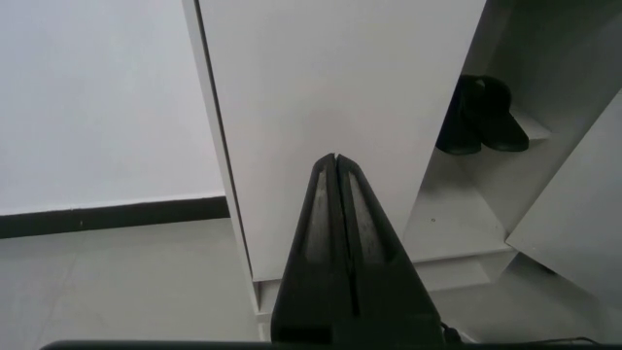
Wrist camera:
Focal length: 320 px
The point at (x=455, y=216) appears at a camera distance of 66.9 cm.
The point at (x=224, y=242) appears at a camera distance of 76.8 cm.
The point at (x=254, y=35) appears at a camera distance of 26.2 cm.
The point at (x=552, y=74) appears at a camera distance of 50.7 cm.
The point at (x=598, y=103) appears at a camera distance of 43.8 cm.
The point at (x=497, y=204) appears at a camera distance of 66.1 cm.
